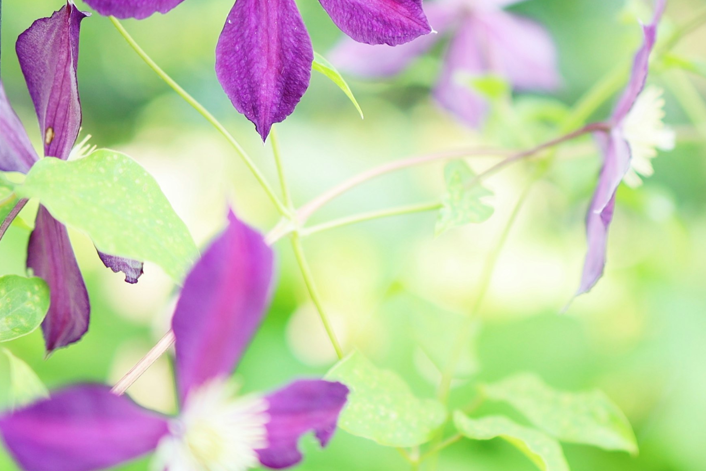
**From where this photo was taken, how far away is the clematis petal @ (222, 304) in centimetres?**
28.2

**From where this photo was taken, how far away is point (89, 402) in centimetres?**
26.8

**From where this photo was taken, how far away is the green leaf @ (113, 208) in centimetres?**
30.7

